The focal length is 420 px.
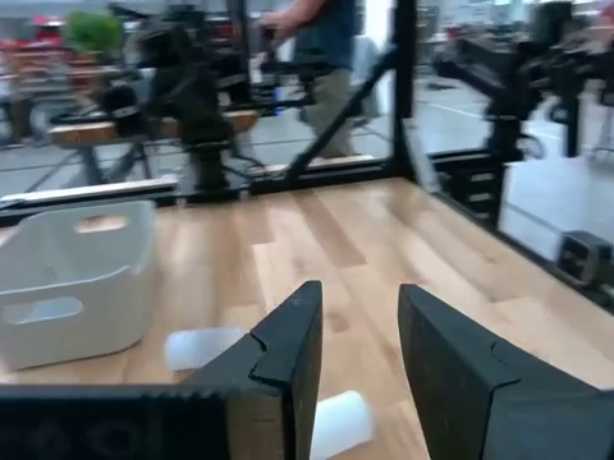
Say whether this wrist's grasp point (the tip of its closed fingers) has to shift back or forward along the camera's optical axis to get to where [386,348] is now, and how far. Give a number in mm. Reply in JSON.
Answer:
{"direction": "forward", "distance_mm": 267}

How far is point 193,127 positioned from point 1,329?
427 mm

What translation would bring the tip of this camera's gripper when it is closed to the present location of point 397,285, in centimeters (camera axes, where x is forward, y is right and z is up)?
(35.4, 8.6, -4.3)

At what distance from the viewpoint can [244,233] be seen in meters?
0.623

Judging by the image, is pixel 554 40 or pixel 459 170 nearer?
pixel 554 40

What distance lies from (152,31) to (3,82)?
457.7cm

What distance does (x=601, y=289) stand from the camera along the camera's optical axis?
0.410m

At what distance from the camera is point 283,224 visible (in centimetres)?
64.2

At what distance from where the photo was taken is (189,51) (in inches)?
21.53

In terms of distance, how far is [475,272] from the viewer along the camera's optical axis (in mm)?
471

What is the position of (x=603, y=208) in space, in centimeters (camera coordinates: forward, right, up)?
(238.2, 178.1, 12.7)

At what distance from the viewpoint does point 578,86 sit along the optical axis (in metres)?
0.544

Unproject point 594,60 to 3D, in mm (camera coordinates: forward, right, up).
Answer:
(525, 380, 224)

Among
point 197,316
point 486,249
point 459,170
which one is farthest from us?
point 459,170

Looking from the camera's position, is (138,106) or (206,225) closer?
(138,106)

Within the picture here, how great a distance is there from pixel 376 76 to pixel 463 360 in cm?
73.2

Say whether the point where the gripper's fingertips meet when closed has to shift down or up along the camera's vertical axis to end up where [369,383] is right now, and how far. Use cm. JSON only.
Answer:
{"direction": "down", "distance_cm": 10.7}

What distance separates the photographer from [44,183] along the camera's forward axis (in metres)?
3.390

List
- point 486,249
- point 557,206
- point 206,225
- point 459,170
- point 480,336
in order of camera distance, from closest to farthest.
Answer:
1. point 480,336
2. point 486,249
3. point 206,225
4. point 459,170
5. point 557,206

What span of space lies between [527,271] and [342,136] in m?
0.432

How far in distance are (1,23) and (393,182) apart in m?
4.541

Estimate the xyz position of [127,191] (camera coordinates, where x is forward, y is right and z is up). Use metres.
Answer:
(0.794, -0.336, 0.073)

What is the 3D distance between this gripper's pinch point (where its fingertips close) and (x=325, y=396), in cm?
25.2

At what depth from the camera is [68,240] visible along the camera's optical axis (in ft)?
1.705

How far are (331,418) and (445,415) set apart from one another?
0.227m

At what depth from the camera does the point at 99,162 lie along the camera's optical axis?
1.816m
